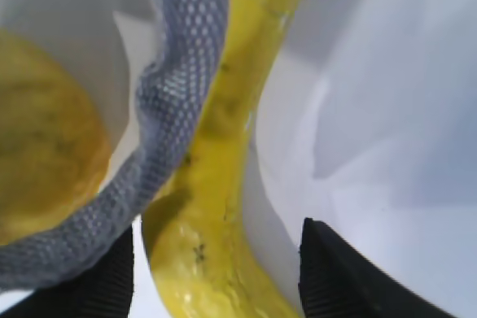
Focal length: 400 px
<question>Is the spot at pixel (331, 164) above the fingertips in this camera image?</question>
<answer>yes</answer>
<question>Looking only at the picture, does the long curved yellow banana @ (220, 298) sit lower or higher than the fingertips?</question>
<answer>lower</answer>
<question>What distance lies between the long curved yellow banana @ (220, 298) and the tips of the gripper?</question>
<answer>approximately 1.9 centimetres</answer>
